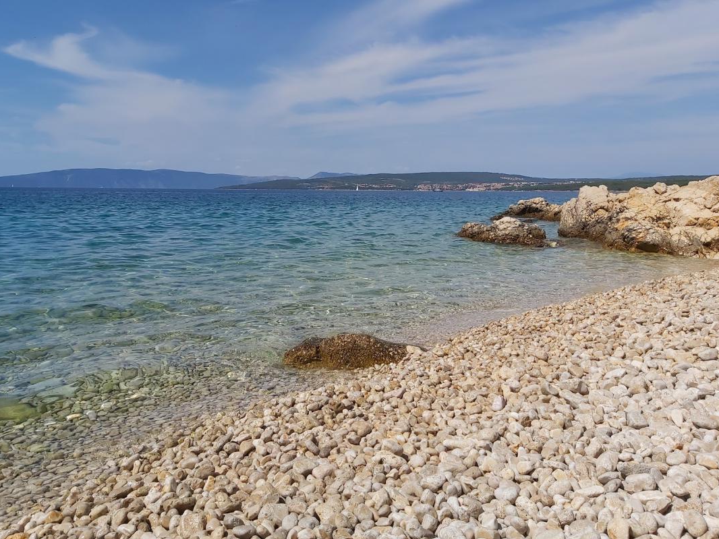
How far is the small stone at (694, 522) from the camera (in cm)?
300.8
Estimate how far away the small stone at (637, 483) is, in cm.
348.0
